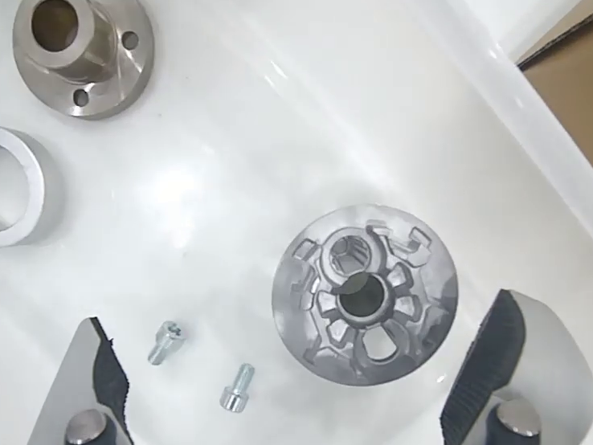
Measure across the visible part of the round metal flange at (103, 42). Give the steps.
True size ≈ 5.1 cm
Opposite edges: (13, 42), (153, 42)
Apparent size = 153 - 13 = 140 px
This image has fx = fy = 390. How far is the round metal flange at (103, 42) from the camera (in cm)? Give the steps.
Distance from the camera = focal length × true size / apparent size = 390 × 5.1 / 140 = 14.2 cm
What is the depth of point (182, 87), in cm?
16.7
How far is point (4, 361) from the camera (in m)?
0.196
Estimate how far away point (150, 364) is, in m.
0.197
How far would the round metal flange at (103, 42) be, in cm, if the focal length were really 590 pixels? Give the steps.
Distance from the camera = focal length × true size / apparent size = 590 × 5.1 / 140 = 21.5 cm
